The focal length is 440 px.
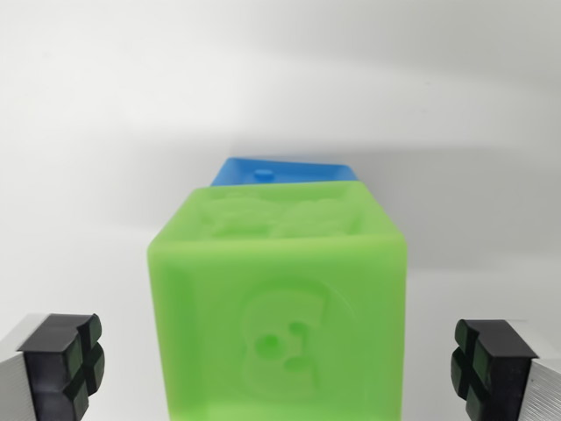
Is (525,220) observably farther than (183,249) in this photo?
Yes

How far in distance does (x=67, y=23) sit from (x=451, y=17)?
15.0 cm

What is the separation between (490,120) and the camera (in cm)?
18.5

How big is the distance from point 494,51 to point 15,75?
7.58 inches

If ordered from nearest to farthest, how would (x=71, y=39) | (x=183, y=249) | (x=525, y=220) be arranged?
(x=183, y=249)
(x=71, y=39)
(x=525, y=220)

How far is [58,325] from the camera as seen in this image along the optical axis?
0.325 ft

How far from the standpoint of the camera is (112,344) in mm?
217

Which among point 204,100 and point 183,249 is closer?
point 183,249

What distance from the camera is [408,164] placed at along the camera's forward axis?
7.50 inches

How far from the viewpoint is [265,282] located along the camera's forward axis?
94mm

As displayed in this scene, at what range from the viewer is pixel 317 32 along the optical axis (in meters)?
0.175

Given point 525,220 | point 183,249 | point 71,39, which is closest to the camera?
point 183,249

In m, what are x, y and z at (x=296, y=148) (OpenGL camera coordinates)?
(0.004, 0.027, -0.189)

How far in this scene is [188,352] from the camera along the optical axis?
9.7cm

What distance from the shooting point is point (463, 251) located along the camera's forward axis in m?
0.202

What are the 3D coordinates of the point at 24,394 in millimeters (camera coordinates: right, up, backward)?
(-52, -36, -89)

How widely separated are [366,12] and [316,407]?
0.143 meters

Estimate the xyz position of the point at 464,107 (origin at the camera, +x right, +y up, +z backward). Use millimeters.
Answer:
(73, 43, -183)

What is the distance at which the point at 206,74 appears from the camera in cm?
18.0

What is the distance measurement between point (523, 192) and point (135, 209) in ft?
0.558

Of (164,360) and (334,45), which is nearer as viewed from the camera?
(164,360)

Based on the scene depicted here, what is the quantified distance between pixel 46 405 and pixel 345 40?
15.5 centimetres

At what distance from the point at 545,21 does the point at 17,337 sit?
20.3 cm
